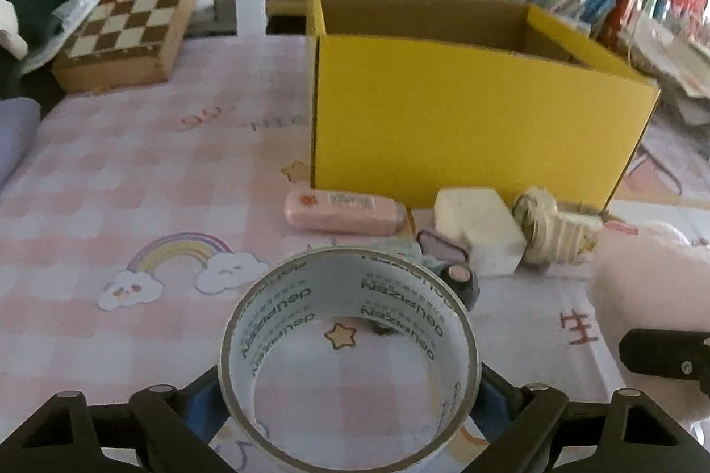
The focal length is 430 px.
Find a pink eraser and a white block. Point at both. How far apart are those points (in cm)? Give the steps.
Pink eraser: at (344, 211), depth ≈ 24.9 cm
White block: at (480, 224), depth ≈ 23.6 cm
Difference across the image ≈ 7.9 cm
Depth difference = 24.9 - 23.6 = 1.3 cm
Total distance = sqrt(difference across the image^2 + depth difference^2) = sqrt(7.9^2 + 1.3^2) = 8.0 cm
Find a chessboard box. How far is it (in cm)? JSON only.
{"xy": [134, 25], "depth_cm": 37.6}
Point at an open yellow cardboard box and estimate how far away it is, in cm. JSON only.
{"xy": [469, 116], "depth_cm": 22.9}
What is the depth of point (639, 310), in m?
0.148
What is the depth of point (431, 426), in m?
0.181
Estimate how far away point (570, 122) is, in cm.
23.5
